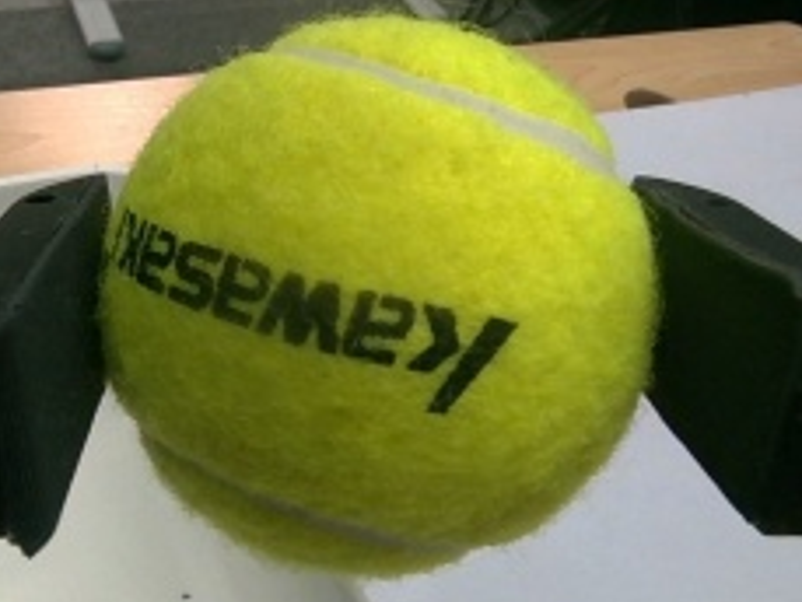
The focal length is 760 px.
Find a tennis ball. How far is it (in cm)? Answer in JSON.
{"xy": [383, 292], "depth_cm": 7.9}
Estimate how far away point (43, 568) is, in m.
0.24
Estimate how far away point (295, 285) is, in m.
0.08
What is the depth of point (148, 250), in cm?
8.9
